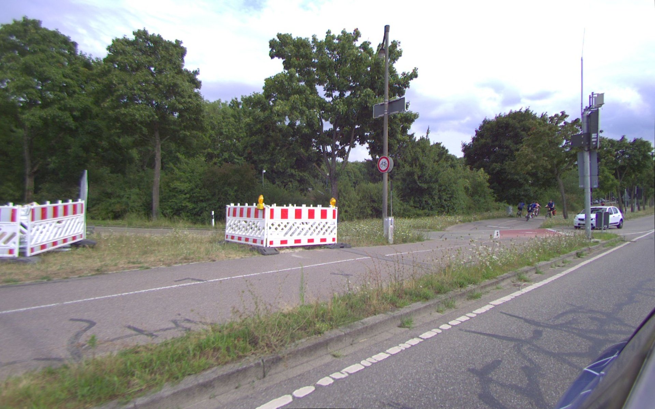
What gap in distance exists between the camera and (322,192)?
82.6 ft

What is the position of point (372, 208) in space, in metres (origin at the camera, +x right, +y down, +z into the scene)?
(3.81, 0.58, 26.52)

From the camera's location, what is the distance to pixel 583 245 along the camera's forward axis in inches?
420

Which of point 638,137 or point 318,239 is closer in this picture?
point 318,239

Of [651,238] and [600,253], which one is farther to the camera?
[651,238]

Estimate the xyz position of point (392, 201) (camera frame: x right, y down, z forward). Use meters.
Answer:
(5.36, 0.04, 26.07)

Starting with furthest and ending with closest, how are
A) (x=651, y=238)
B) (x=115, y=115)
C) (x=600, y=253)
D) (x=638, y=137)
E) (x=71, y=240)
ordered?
(x=638, y=137) > (x=115, y=115) > (x=651, y=238) > (x=600, y=253) > (x=71, y=240)

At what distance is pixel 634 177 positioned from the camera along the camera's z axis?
166ft

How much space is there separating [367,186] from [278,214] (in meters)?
18.8

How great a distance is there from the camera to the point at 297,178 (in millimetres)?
37498

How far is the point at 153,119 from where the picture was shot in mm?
20180

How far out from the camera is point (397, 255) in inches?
322

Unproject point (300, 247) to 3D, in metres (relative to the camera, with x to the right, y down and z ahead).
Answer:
(-0.68, 1.39, 10.33)

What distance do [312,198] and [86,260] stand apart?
697 inches

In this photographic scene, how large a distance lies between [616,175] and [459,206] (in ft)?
92.3

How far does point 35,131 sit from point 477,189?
39910 mm

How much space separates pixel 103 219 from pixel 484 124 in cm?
4227

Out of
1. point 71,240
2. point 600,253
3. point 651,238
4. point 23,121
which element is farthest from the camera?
point 23,121

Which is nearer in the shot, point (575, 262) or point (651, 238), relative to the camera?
point (575, 262)

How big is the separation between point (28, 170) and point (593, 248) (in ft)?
113

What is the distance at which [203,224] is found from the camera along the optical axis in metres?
20.7

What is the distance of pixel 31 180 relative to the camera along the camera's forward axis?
84.4 feet

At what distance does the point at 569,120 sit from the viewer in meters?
29.2
